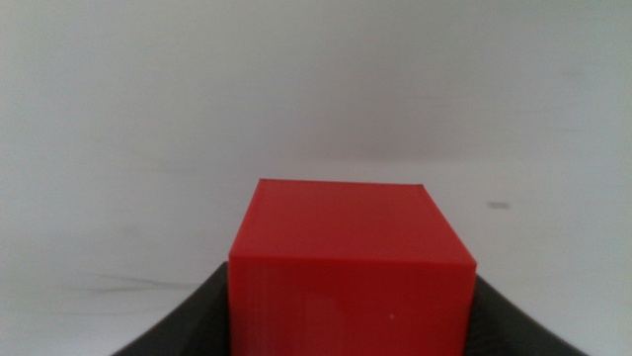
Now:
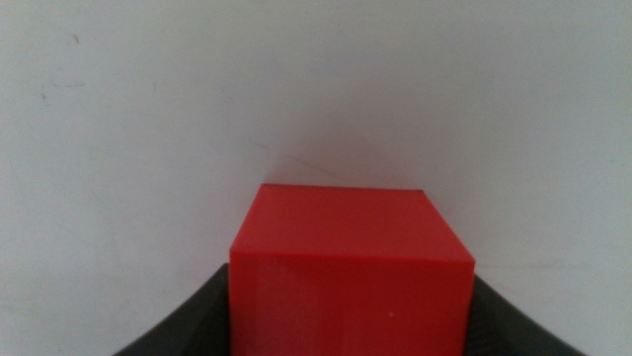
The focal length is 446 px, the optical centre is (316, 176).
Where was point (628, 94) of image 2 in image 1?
[372, 98]
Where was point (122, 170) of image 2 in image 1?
[21, 159]
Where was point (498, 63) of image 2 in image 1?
[278, 79]
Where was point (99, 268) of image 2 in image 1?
[10, 233]
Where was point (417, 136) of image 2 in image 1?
[229, 131]
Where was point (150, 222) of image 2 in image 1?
[43, 198]
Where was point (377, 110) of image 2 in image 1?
[198, 113]
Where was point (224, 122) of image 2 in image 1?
[89, 123]
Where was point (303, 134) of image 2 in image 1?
[147, 131]
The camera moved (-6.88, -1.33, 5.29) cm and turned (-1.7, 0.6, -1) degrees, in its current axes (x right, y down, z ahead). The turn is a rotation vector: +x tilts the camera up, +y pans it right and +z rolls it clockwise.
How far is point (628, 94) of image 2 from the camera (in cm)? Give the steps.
Match in image 1: (372, 98)
Lens distortion: small
Corrected for the turn = (372, 98) rotated by (1.7, -0.6, 1) degrees = (369, 85)
Disparity in x = 369 - 628 = -259 px
Pixels from centre = 369 - 316 = 53 px
Depth = (focal length · move right - pixels from centre · move ahead) / disparity = (446 · (-6.88) - 53 · 5.29) / (-259) = (-3068.48 - 280.37) / (-259) = -3348.85 / (-259) = 12.9 cm
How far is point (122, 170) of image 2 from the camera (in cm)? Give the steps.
Match in image 1: (21, 159)
Lens distortion: small
Corrected for the turn = (21, 159) rotated by (1.7, -0.6, 1) degrees = (14, 140)
Disparity in x = 14 - 122 = -108 px
Pixels from centre = 14 - 316 = -302 px
Depth = (focal length · move right - pixels from centre · move ahead) / disparity = (446 · (-6.88) - (-302) · 5.29) / (-108) = (-3068.48 - (-1597.58)) / (-108) = -1470.9 / (-108) = 13.6 cm
